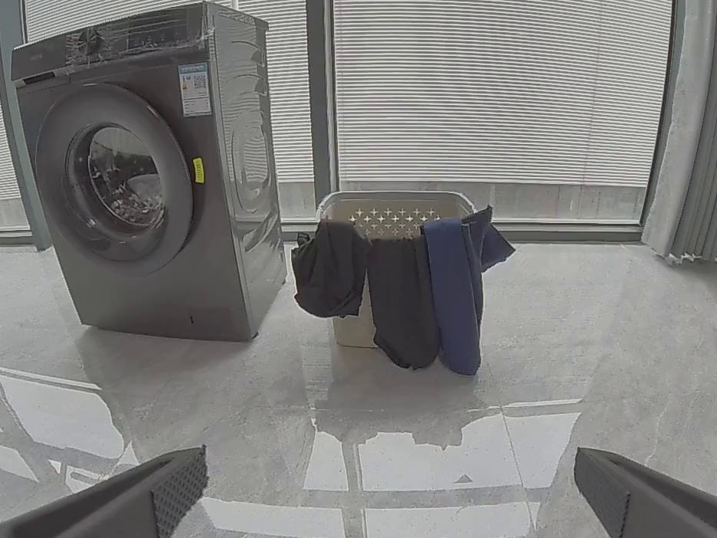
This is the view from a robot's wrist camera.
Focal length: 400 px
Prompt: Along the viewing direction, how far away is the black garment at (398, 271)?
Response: Close to 876 millimeters.

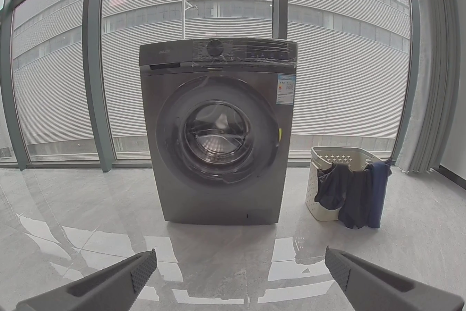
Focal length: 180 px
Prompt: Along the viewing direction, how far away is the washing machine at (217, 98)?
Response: Close to 625 millimeters.

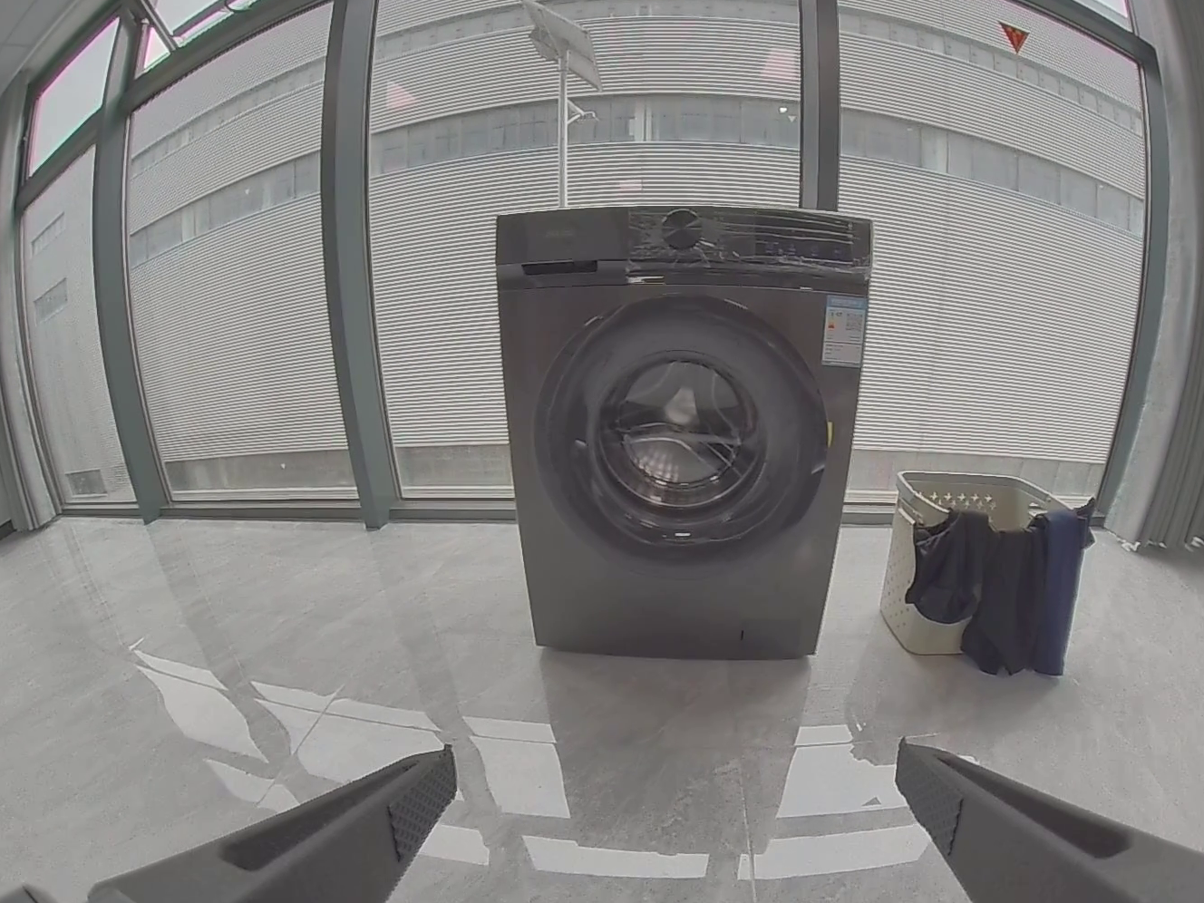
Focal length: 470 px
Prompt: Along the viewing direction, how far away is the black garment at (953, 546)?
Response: Close to 776 millimeters.

